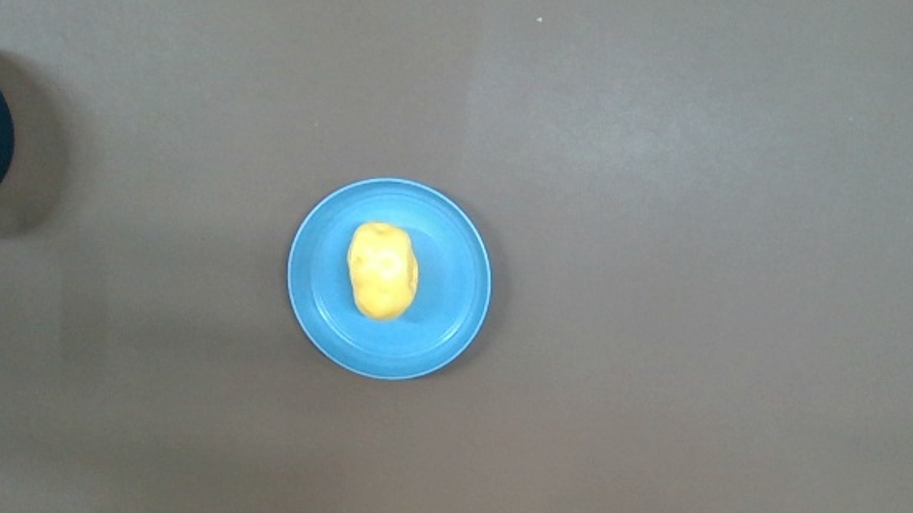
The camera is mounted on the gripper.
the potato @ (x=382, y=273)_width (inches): 2.4
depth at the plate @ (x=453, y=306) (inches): 24.1
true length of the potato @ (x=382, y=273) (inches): 3.6
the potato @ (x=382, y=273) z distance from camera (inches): 21.9
